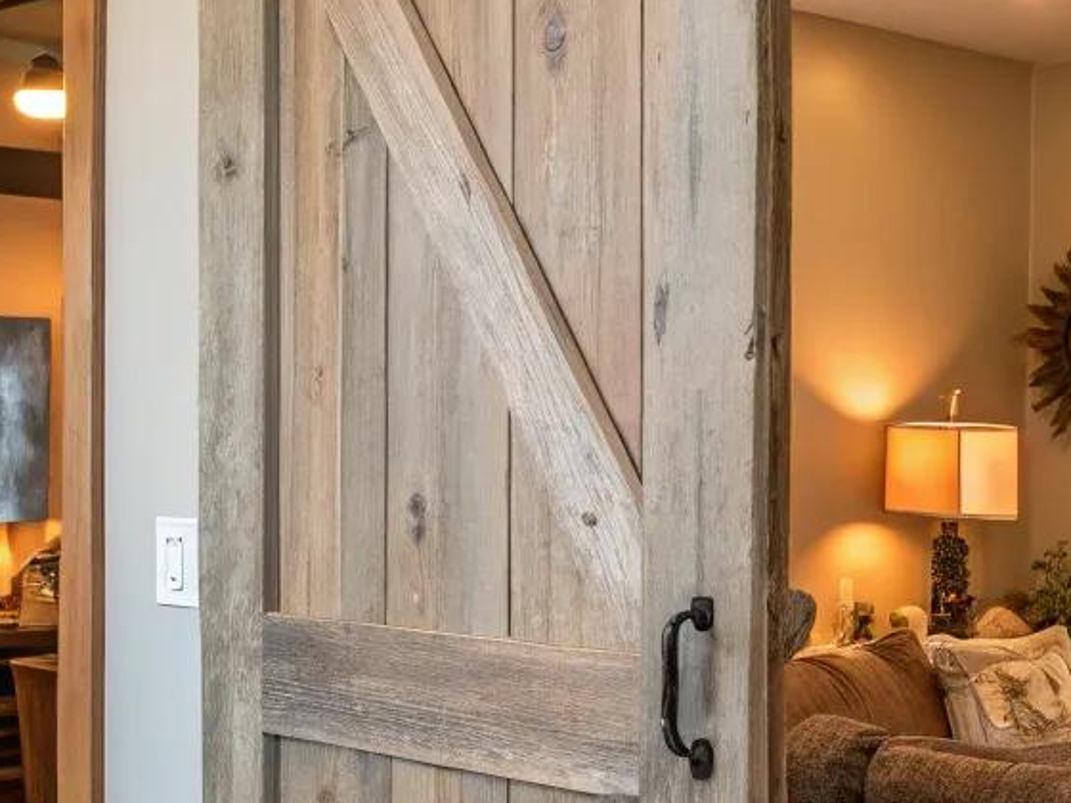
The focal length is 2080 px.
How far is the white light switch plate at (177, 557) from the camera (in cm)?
275.2
